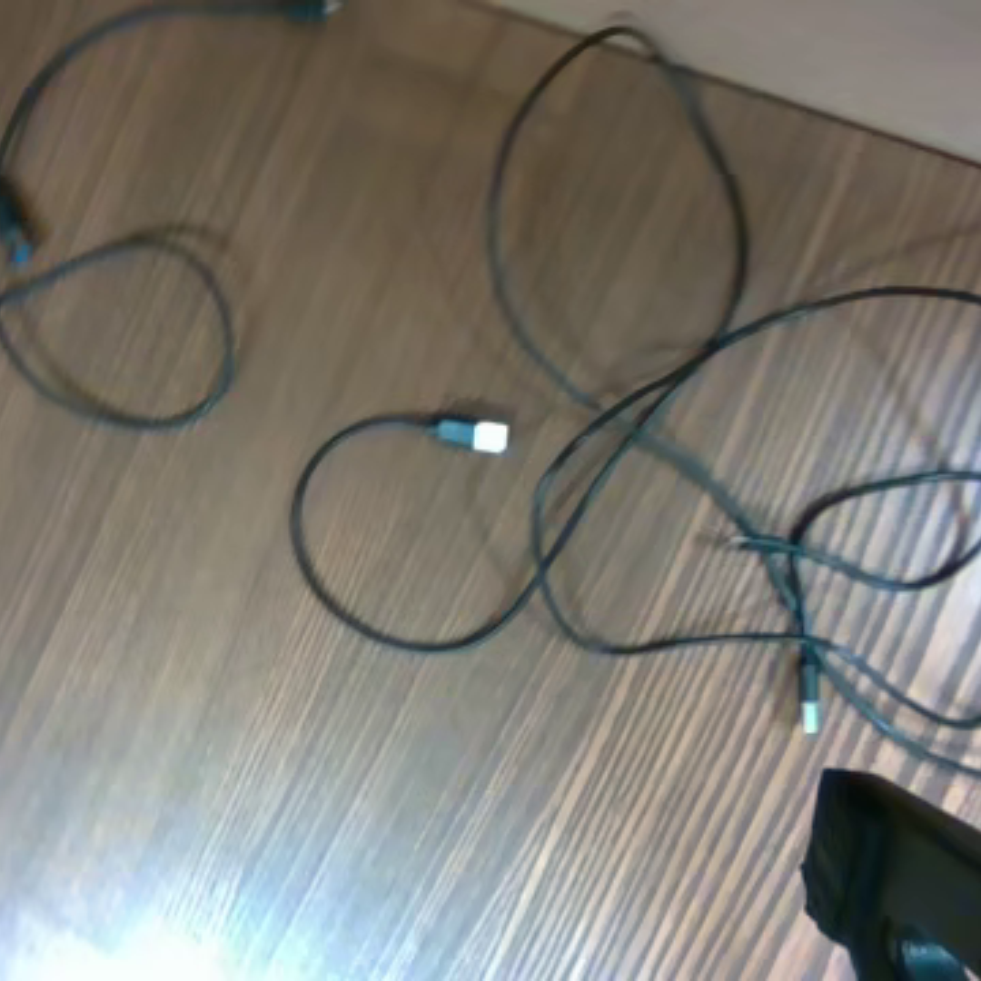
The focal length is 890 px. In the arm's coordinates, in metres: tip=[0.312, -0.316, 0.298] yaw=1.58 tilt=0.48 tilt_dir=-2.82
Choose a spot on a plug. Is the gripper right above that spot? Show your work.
Plug: at (478, 434)
Spot straight below the gripper: (514, 586)
Error right in the image ≈ -0.016 m
Error up in the image ≈ 0.068 m
Image right, in the arm's axes = (cos(yaw), sin(yaw)) = (cos(1.58), sin(1.58)) = (-0.009, 1.000)
Image up, in the arm's axes = (-sin(yaw), cos(yaw)) = (-1.000, -0.009)
Move = error right × image right + error up × image up = -0.016 × (-0.009, 1.000) + 0.068 × (-1.000, -0.009) = (-0.068, -0.017) m
Goal = tip + move = (0.312, -0.316) + (-0.068, -0.017) = (0.244, -0.333) m
Distance to move = √((-0.068)² + (-0.017)²) = 0.070 m
Lined up (within 0.02 m)? 0.070 ≥ 0.02, so no
